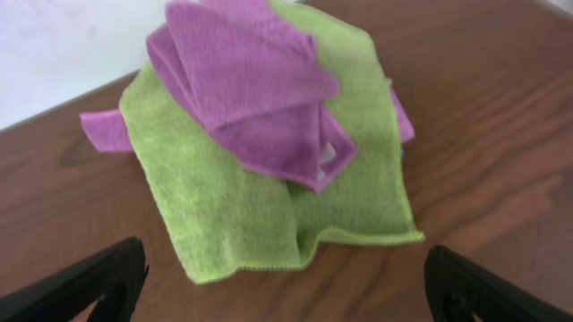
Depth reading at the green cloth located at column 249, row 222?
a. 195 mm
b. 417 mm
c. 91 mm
a
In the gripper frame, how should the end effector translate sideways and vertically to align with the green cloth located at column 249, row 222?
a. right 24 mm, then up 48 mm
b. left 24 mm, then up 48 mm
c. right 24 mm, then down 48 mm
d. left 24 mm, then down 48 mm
d
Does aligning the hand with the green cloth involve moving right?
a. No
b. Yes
a
